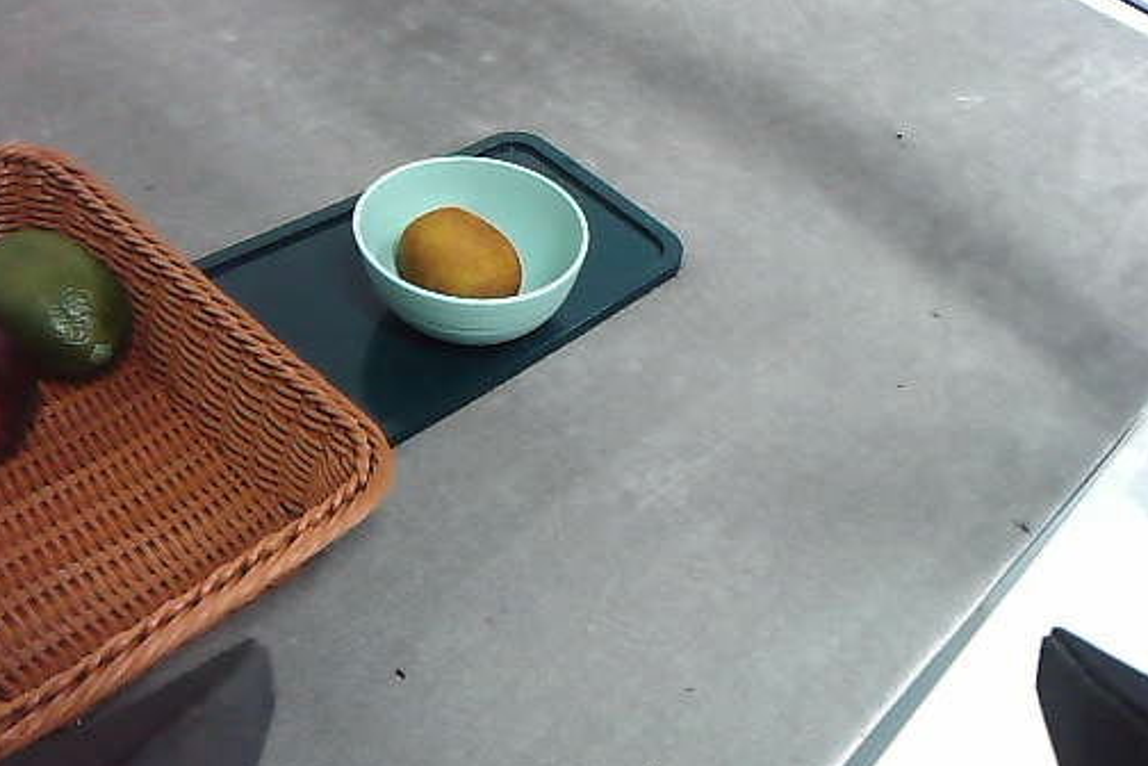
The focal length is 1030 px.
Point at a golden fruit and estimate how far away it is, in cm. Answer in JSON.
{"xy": [458, 251], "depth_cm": 53.5}
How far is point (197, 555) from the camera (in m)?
0.44
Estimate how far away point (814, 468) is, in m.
0.54
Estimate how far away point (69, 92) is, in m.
0.65
